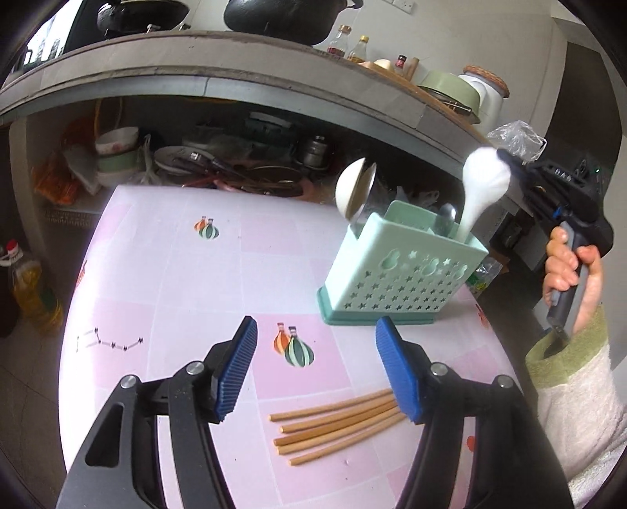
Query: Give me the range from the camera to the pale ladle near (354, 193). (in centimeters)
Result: Maybe 20.2cm.
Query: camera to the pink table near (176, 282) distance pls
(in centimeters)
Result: 24.2cm or so.
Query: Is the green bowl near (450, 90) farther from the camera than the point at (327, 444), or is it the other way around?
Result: It would be the green bowl near (450, 90).
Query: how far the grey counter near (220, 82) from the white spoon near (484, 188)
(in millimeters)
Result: Around 422mm, point to point.
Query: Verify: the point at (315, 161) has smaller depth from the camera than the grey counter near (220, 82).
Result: No.
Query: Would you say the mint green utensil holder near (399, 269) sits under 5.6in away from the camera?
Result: No.
